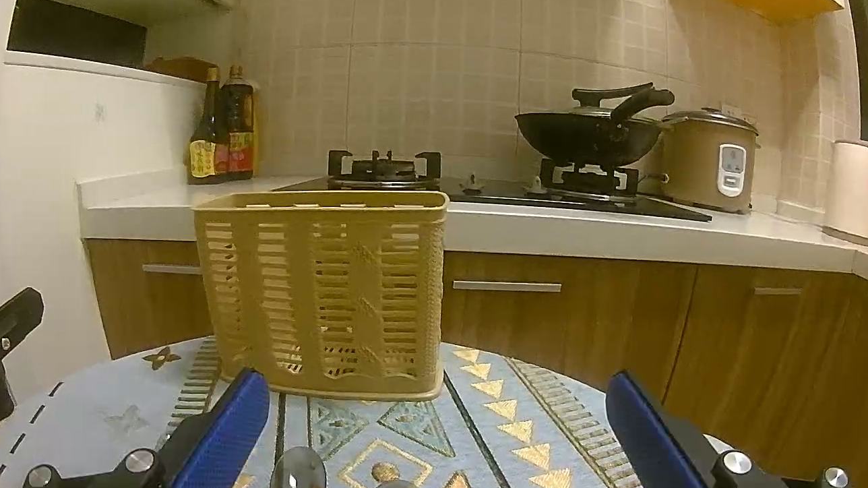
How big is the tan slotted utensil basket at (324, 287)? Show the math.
Real size ≈ 16.5 cm
Edges: (321, 191), (321, 395)
Apparent size = 395 - 191 = 204 px
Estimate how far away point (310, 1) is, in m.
0.96
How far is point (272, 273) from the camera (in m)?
0.28
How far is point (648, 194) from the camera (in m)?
1.00
